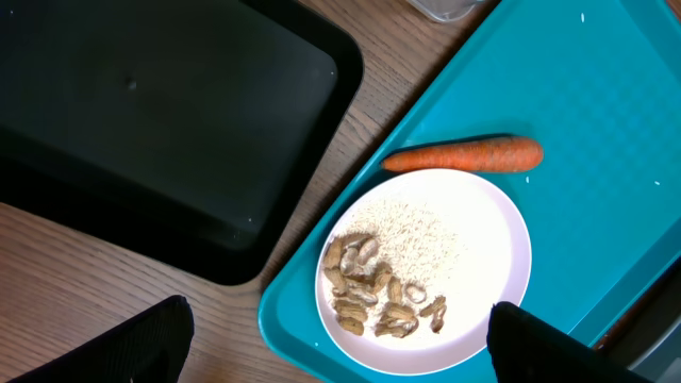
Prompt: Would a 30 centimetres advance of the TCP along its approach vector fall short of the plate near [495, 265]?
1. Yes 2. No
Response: 2.

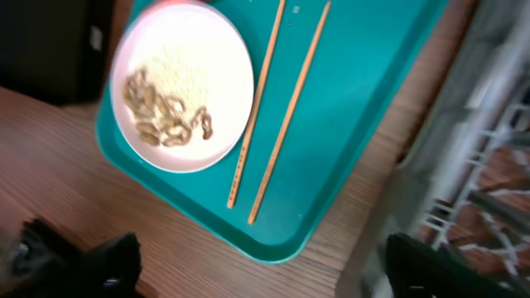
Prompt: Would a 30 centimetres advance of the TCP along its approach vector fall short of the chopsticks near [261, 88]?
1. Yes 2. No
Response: 2.

